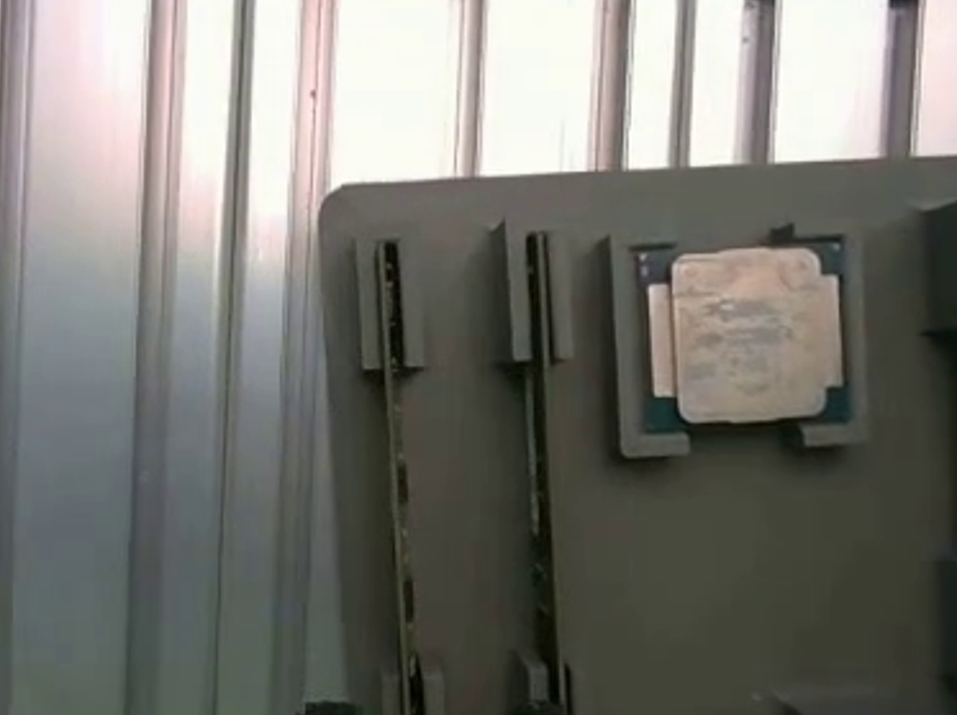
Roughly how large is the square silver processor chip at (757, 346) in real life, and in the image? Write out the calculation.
Physical span ≈ 4.4 cm
Edge pixels: (752, 248), (761, 422)
Span in pixels = √((761 − 752)² + (422 − 248)²) = 174 px
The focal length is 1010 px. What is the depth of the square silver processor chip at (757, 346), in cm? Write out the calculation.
Depth = focal length × physical span ÷ span in pixels = 1010 × 4.4 ÷ 174 = 25.5 cm
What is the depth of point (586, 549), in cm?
26.7
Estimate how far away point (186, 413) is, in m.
0.27
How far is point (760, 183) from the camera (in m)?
0.27
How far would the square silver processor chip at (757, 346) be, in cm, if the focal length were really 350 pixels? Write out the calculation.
Depth = focal length × physical span ÷ span in pixels = 350 × 4.4 ÷ 174 = 8.9 cm
